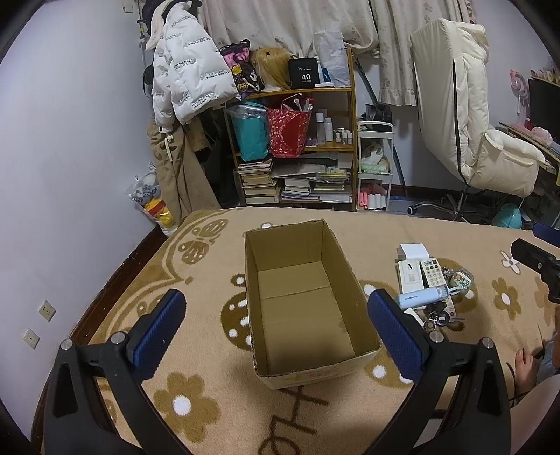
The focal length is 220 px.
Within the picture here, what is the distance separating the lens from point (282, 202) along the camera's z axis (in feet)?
4.32

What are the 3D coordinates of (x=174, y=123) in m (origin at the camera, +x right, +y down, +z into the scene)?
(-0.538, -0.553, 0.942)

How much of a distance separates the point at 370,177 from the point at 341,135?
11.07 inches

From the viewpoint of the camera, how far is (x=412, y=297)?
1.015 ft

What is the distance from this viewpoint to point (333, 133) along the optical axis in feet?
3.73

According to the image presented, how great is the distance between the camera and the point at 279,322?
34.7cm

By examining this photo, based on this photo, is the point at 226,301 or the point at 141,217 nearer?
the point at 226,301

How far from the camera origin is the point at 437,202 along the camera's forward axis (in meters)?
1.26

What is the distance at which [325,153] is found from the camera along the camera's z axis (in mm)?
1144

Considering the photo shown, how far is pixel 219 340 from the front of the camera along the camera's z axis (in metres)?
0.33

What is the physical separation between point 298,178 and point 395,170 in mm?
707

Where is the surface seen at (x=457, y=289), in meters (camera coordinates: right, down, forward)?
(0.364, 0.122, 0.307)

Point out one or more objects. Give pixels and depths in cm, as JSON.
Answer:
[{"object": "cardboard box", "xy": [304, 300], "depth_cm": 37.6}]

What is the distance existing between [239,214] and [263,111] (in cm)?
62.9

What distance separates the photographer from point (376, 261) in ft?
1.42

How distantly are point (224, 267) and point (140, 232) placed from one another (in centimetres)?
104.5

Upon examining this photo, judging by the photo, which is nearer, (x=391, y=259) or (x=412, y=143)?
(x=391, y=259)

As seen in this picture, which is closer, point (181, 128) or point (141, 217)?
point (181, 128)
